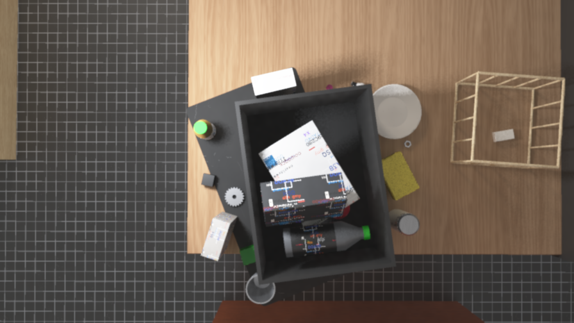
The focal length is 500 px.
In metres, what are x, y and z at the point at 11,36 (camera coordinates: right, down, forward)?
(-1.157, -0.527, 2.108)

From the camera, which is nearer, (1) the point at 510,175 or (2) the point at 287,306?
(1) the point at 510,175

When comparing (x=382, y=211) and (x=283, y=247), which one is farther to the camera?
(x=283, y=247)

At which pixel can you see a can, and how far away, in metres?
[403,222], 1.174 metres

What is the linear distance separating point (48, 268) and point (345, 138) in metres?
1.531

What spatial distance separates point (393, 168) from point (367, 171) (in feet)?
0.259

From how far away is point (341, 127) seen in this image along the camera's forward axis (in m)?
1.307

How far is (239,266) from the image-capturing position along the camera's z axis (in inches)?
84.59

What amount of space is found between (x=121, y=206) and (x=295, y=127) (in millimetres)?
1152

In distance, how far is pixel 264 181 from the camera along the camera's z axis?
4.276ft

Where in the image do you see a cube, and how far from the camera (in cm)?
(208,179), 127.6 cm

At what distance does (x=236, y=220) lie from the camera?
130.4 centimetres

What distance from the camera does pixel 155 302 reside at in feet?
7.033

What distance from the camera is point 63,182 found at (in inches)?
84.59

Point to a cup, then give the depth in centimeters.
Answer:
[259,291], 127.4 centimeters

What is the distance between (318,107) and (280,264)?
41.3 centimetres

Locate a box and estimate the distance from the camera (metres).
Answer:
(274, 84), 1.119 metres

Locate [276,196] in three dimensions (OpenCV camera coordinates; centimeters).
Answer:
(-2.2, 7.3, 104.2)

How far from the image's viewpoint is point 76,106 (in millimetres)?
2154

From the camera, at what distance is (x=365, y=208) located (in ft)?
4.279

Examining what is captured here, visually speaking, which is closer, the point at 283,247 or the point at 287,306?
the point at 283,247
